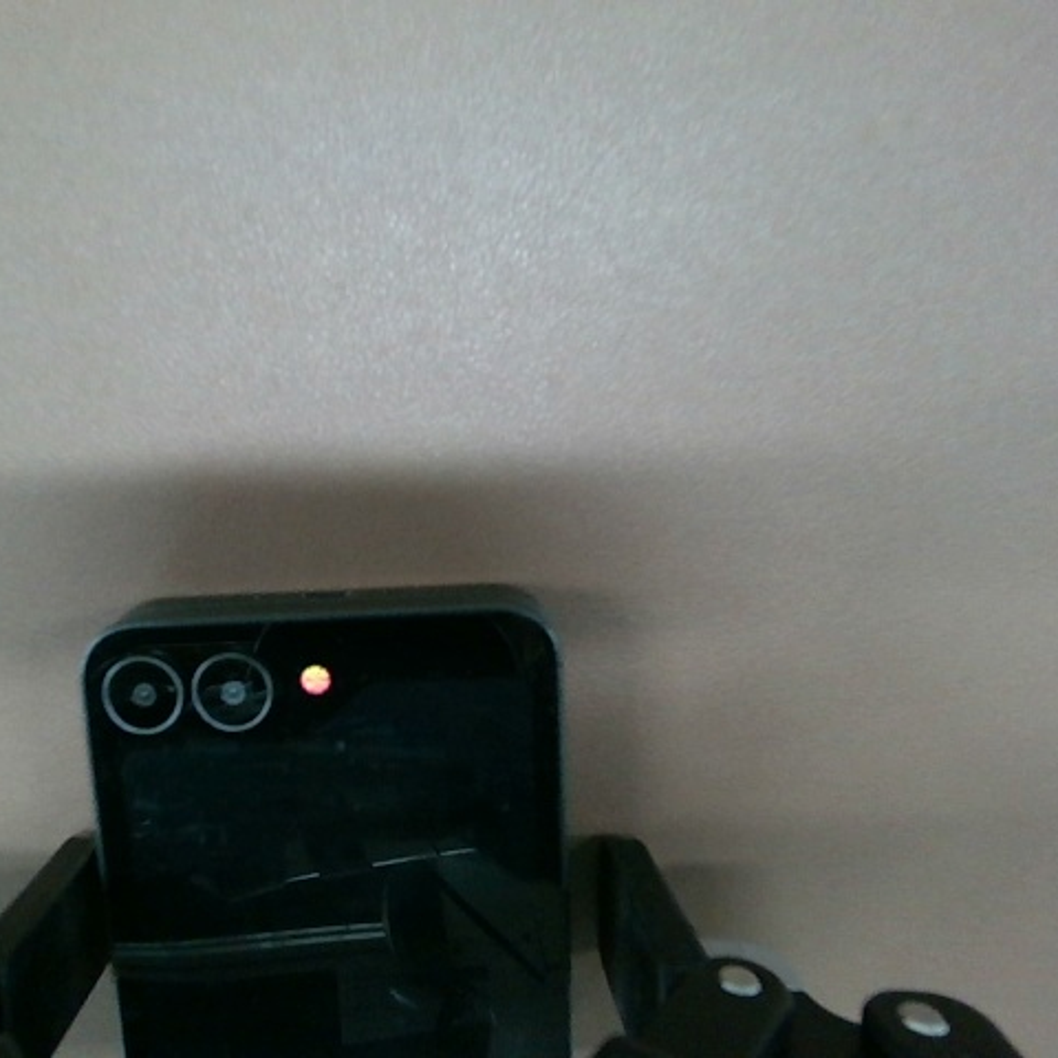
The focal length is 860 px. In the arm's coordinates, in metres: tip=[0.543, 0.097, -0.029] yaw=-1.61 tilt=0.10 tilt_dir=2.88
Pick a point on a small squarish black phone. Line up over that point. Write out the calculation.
Small squarish black phone: at (327, 825)
Going straight down, the gripper lands at: (356, 861)
Offset right in the image ≈ -0.001 m
Offset up in the image ≈ 0.026 m
Image right, in the arm's axes = (cos(yaw), sin(yaw)) = (cos(-1.61), sin(-1.61)) = (-0.039, -0.999)
Image up, in the arm's axes = (-sin(yaw), cos(yaw)) = (0.999, -0.039)
Move = offset right × image right + offset up × image up = -0.001 × (-0.039, -0.999) + 0.026 × (0.999, -0.039) = (0.026, 0.000) m
New position = tip + move = (0.543, 0.097) + (0.026, 0.000) = (0.569, 0.097) m
Distance to move = √(0.026² + 0.000²) = 0.026 m
Lined up before the move (within 0.02 m)? 0.026 ≥ 0.02, so no
